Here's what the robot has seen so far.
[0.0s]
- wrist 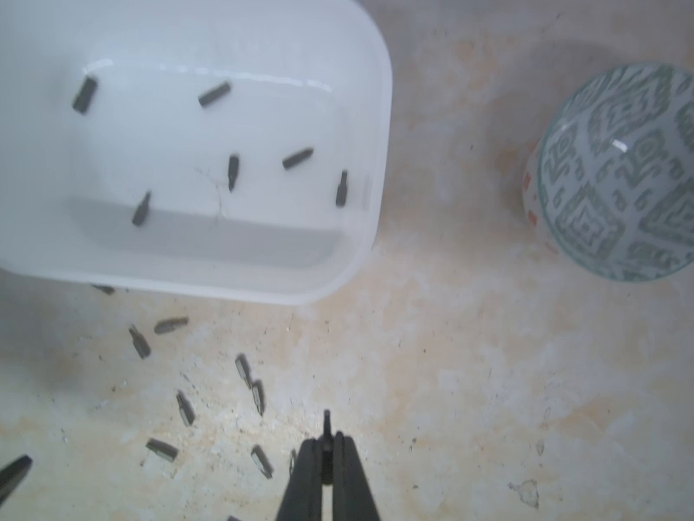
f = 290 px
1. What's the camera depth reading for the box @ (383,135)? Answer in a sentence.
The camera sees the box @ (383,135) at a depth of 16.8 cm.
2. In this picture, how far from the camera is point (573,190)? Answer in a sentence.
Measured from the camera, point (573,190) is 23.3 cm away.
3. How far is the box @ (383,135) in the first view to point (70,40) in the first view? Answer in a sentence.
Between the box @ (383,135) in the first view and point (70,40) in the first view, the distance is 22.1 cm.
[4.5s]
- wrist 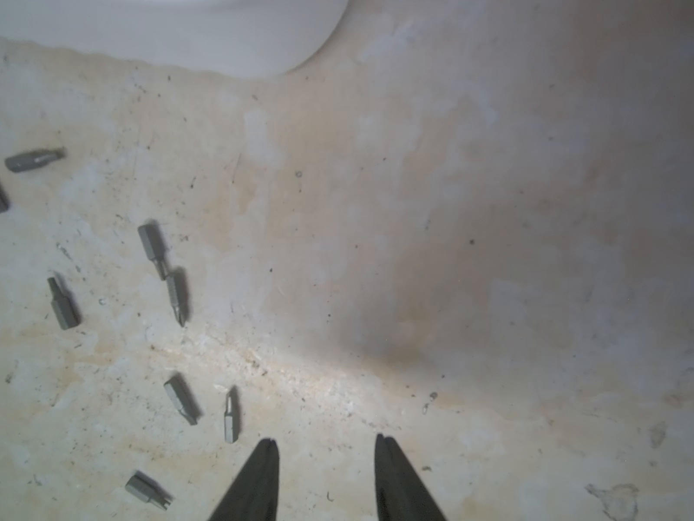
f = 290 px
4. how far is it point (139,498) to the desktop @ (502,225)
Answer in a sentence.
Point (139,498) and the desktop @ (502,225) are 22.8 cm apart.
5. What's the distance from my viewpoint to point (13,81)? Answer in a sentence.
Relative to the camera, point (13,81) sits at a depth of 12.5 cm.
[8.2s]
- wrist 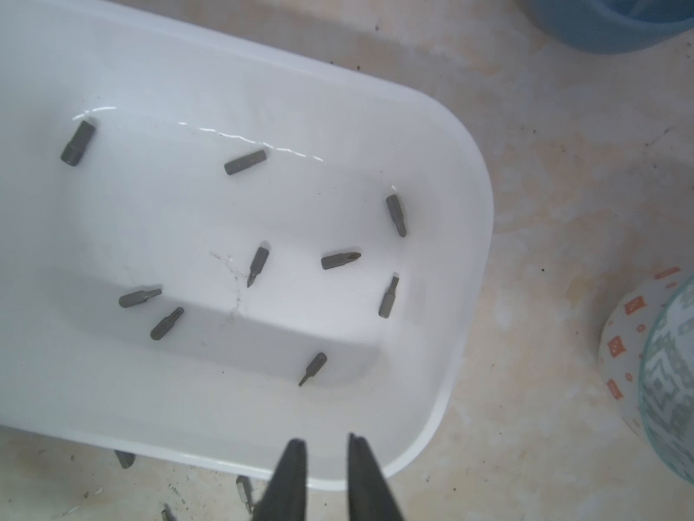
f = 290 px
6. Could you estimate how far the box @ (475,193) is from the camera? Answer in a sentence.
From the lens, the box @ (475,193) is about 13.1 cm away.
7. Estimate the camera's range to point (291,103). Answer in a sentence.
From the viewpoint of this photo, point (291,103) is 14.5 cm away.
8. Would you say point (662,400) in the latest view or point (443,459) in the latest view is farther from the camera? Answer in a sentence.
As for point (662,400) in the latest view and point (443,459) in the latest view, the farther away is point (443,459) in the latest view.
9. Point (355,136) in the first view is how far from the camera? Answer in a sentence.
Point (355,136) in the first view sits 22.7 cm from the camera.
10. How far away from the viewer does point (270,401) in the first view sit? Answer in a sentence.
The range from the camera to point (270,401) in the first view is 22.8 cm.
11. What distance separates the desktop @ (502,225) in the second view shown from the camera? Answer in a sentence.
In camera coordinates, the desktop @ (502,225) in the second view shown has a depth of 13.0 cm.
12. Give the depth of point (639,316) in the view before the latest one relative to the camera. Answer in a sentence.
The estimated depth of point (639,316) in the view before the latest one from the camera is 13.4 cm.
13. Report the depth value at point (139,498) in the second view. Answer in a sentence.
The range from the camera to point (139,498) in the second view is 15.0 cm.
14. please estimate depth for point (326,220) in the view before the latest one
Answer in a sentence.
Measured from the camera, point (326,220) in the view before the latest one is 13.0 cm away.
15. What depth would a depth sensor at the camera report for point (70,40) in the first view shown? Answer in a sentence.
In camera coordinates, point (70,40) in the first view shown has a depth of 19.1 cm.
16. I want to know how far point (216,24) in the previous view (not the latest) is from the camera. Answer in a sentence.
Point (216,24) in the previous view (not the latest) sits 11.9 cm from the camera.
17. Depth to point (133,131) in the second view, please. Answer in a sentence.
Point (133,131) in the second view is at a depth of 12.7 cm.
